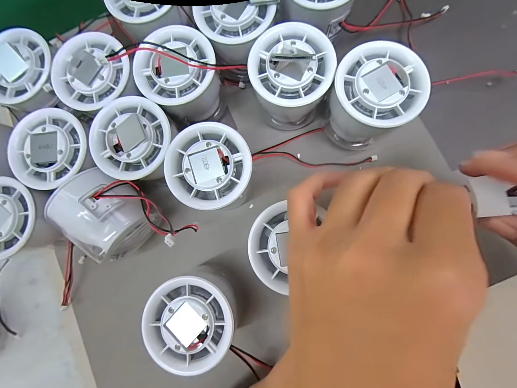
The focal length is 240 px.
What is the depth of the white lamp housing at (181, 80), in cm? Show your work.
Opposite edges: (181, 25), (181, 119)
Actual size ≈ 7.4 cm
Apparent size = 119 - 25 = 94 px
Depth = focal length × actual size / apparent size = 240 × 7.4 / 94 = 18.9 cm
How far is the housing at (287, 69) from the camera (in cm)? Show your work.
Opposite edges: (291, 21), (291, 130)
Actual size ≈ 8.3 cm
Apparent size = 130 - 21 = 109 px
Depth = focal length × actual size / apparent size = 240 × 8.3 / 109 = 18.3 cm
